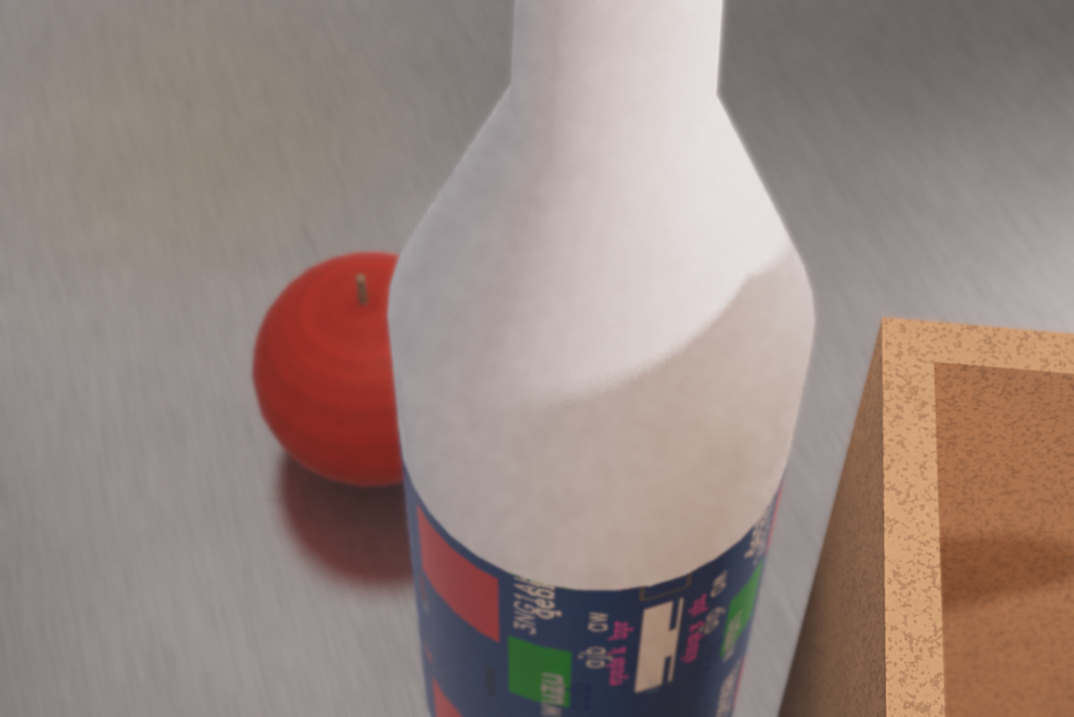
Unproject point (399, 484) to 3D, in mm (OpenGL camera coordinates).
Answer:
(-39, -36, -517)

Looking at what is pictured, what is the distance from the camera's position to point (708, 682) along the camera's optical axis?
37.9 cm

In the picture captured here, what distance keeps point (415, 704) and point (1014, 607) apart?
19.6cm

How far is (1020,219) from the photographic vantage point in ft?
1.89

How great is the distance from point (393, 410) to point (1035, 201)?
0.24m

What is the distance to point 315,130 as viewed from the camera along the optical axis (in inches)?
23.57

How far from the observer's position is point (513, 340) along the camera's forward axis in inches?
11.36

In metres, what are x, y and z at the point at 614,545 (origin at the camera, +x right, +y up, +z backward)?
(0.014, -0.033, -0.314)

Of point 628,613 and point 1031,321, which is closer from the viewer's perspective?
point 628,613

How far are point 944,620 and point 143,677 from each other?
9.29 inches

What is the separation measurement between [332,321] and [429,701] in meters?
0.11

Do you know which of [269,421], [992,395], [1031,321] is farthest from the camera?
[1031,321]

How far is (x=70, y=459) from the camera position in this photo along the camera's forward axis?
521mm

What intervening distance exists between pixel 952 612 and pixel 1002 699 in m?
0.04

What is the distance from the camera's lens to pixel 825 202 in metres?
0.58

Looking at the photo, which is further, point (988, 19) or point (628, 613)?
point (988, 19)

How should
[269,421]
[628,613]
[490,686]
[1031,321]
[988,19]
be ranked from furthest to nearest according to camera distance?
1. [988,19]
2. [1031,321]
3. [269,421]
4. [490,686]
5. [628,613]

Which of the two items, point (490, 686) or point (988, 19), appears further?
point (988, 19)

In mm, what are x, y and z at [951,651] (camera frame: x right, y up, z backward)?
(79, -56, -343)

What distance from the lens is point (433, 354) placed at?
0.30 m

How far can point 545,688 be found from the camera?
0.36 m

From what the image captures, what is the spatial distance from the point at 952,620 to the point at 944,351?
81mm

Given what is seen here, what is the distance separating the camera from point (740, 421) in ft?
0.98
